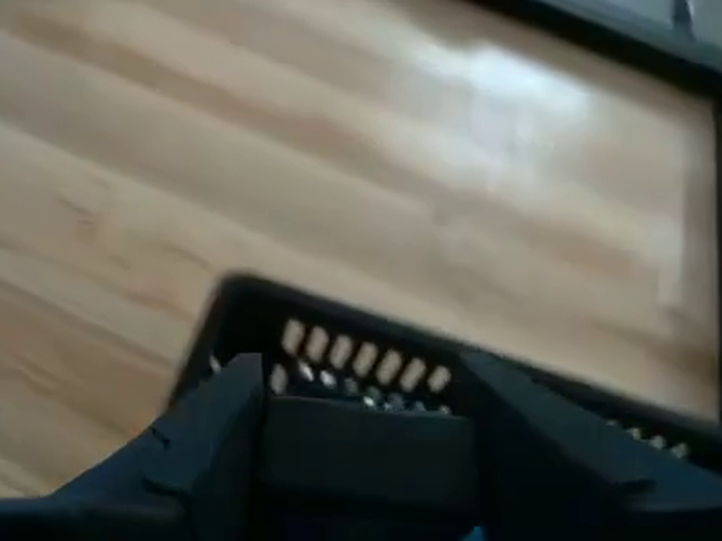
(1) Give the depth of pixel 370,453 relative to the camera.
Solution: 89 mm
(2) Determine whether pixel 402,315 is positioned at a distance of less than 120 mm from the camera.
Solution: No
(3) Please estimate how far pixel 589,330 lies from pixel 370,453.
Solution: 168 mm
